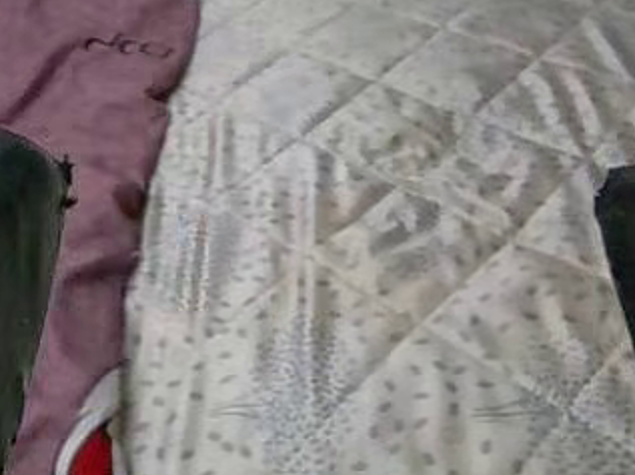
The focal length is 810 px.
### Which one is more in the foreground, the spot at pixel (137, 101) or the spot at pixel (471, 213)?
the spot at pixel (471, 213)

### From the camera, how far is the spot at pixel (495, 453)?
0.448 m

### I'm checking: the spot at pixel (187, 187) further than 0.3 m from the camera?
yep

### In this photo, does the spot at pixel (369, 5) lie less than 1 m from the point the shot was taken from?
yep

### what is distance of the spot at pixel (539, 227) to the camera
0.553 m

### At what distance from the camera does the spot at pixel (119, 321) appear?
0.528 m

